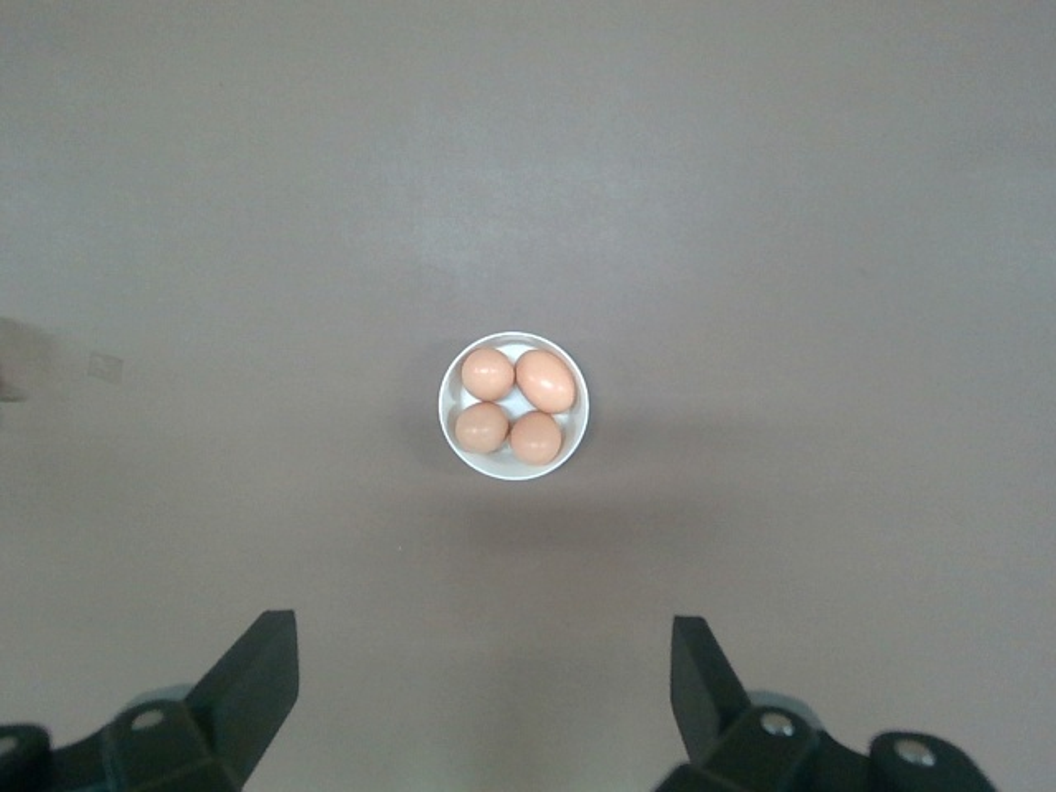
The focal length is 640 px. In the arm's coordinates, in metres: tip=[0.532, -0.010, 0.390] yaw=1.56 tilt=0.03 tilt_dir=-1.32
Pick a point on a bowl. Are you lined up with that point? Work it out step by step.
Bowl: pixel (513, 406)
Where the gripper would land: (528, 417)
Gap right in the image ~ -0.013 m
Gap up in the image ~ 0.006 m
Image right, in the arm's axes = (cos(yaw), sin(yaw)) = (cos(1.56), sin(1.56)) = (0.011, 1.000)
Image up, in the arm's axes = (-sin(yaw), cos(yaw)) = (-1.000, 0.011)
Move = gap right * image right + gap up * image up = -0.013 * (0.011, 1.000) + 0.006 * (-1.000, 0.011) = (-0.006, -0.013) m
Target = tip + move = (0.532, -0.010) + (-0.006, -0.013) = (0.526, -0.023) m
Distance to move = sqrt((-0.006)**2 + (-0.013)**2) = 0.014 m
Lined up (within 0.02 m)? 0.014 < 0.02, so yes
